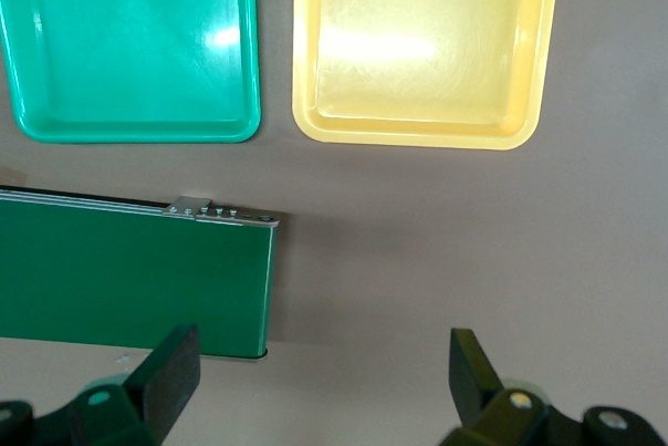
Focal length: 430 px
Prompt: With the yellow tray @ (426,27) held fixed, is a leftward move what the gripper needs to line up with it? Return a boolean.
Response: False

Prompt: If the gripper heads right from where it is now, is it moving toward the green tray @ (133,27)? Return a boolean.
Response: False

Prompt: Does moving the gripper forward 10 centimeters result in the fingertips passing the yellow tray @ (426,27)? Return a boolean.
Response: False

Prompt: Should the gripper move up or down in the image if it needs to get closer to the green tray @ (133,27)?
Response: Up

